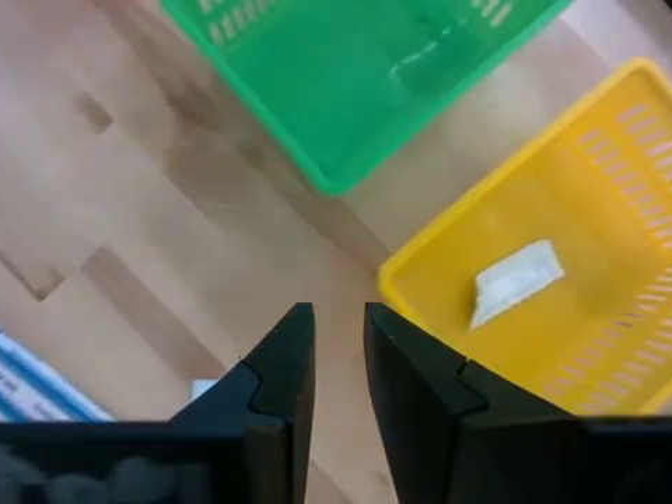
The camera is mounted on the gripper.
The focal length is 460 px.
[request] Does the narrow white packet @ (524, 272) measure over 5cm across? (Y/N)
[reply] N.
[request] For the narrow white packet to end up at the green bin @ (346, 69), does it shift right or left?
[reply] Left.
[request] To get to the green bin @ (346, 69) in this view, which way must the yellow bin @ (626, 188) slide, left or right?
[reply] Left.
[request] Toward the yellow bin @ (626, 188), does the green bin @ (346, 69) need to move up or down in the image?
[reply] Down.
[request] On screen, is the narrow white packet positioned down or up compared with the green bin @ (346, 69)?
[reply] Down.
